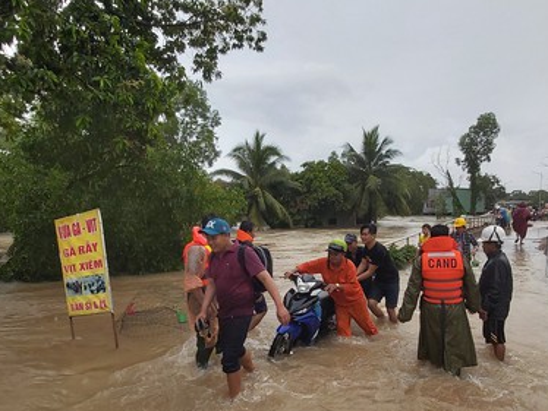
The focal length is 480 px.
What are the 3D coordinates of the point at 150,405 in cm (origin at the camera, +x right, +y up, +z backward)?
(-121, -199, -464)

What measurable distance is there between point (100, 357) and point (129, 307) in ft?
6.24

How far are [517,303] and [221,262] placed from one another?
751cm

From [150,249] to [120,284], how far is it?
1861 millimetres

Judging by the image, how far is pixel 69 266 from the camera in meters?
6.97

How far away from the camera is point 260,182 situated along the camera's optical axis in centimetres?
3674

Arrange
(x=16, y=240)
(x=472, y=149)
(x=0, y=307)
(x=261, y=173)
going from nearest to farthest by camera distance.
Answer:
(x=0, y=307) → (x=16, y=240) → (x=261, y=173) → (x=472, y=149)

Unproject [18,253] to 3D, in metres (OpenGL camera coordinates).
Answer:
(-7.18, -1.44, -14.05)

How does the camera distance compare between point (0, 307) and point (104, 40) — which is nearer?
point (104, 40)

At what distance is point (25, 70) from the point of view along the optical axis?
8.08 meters

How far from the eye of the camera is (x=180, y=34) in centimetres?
1124

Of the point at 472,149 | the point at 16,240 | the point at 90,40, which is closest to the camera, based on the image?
the point at 90,40

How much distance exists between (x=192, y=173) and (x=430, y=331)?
10.9 meters

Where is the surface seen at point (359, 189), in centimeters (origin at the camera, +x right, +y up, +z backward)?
(696, 116, -3857)

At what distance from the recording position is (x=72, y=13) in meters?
8.19

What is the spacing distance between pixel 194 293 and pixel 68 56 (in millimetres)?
4862

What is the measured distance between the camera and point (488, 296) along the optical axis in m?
5.47

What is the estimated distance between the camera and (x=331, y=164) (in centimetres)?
3973

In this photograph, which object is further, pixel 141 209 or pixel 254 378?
pixel 141 209

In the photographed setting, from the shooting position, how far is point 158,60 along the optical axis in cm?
1112

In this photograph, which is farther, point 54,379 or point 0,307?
point 0,307

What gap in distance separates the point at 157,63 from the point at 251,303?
8.06m

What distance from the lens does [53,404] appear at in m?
4.76
